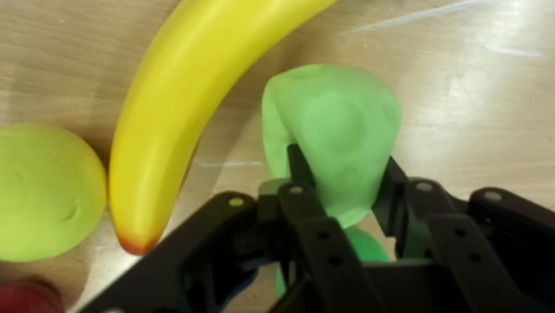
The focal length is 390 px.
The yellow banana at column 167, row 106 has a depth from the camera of 155 millimetres.
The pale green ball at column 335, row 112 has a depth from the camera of 143 millimetres.
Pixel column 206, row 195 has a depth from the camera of 213 millimetres.
